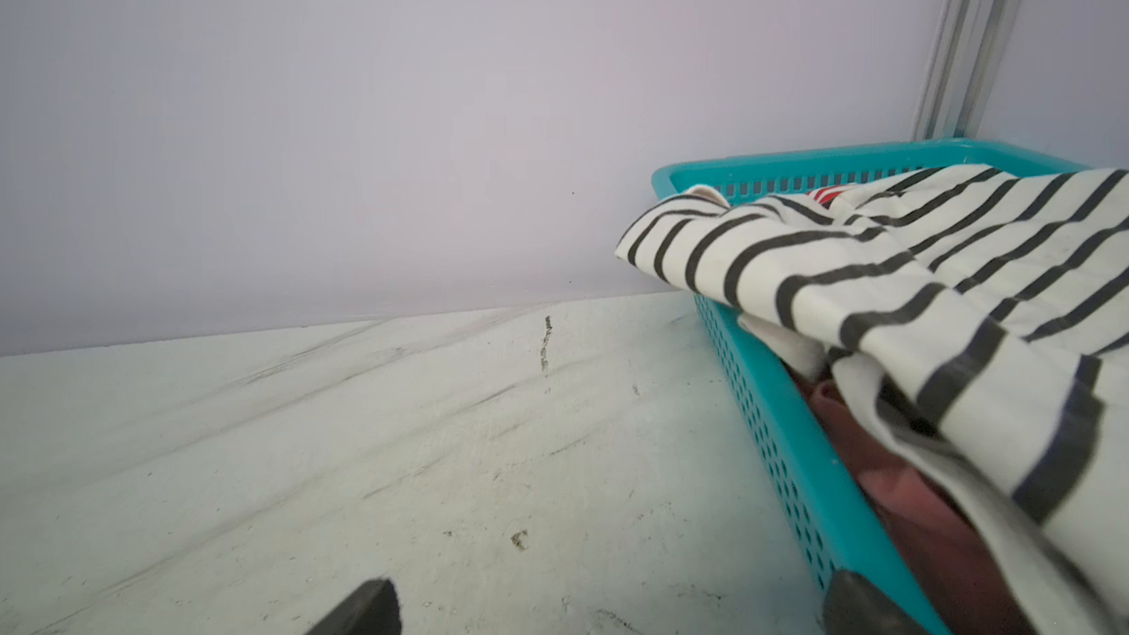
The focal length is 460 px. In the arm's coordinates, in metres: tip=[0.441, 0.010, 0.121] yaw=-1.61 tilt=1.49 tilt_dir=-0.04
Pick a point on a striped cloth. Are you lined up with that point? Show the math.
Striped cloth: at (1057, 311)
Going straight down, the gripper lands: below the picture
Offset right in the picture ≈ 0.198 m
Offset up in the picture ≈ 0.119 m
Picture right, in the arm's axes = (cos(yaw), sin(yaw)) = (cos(-1.61), sin(-1.61)) = (-0.039, -0.999)
Picture up, in the arm's axes = (-sin(yaw), cos(yaw)) = (0.999, -0.039)
Move = offset right × picture right + offset up × picture up = 0.198 × (-0.039, -0.999) + 0.119 × (0.999, -0.039) = (0.111, -0.202) m
Goal = tip + move = (0.441, 0.010) + (0.111, -0.202) = (0.552, -0.192) m
Length of the move = √(0.111² + (-0.202)²) = 0.230 m
Lined up (within 0.02 m)? 0.230 ≥ 0.02, so no
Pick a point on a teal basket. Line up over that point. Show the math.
Teal basket: at (840, 532)
Going straight down, the gripper lands: below the picture
Offset right in the picture ≈ 0.057 m
Offset up in the picture ≈ 0.016 m
Picture right, in the arm's axes = (cos(yaw), sin(yaw)) = (cos(-1.61), sin(-1.61)) = (-0.039, -0.999)
Picture up, in the arm's axes = (-sin(yaw), cos(yaw)) = (0.999, -0.039)
Move = offset right × picture right + offset up × picture up = 0.057 × (-0.039, -0.999) + 0.016 × (0.999, -0.039) = (0.014, -0.058) m
Goal = tip + move = (0.441, 0.010) + (0.014, -0.058) = (0.455, -0.048) m
Length of the move = √(0.014² + (-0.058)²) = 0.060 m
Already lined up (within 0.02 m)? 0.060 ≥ 0.02, so no
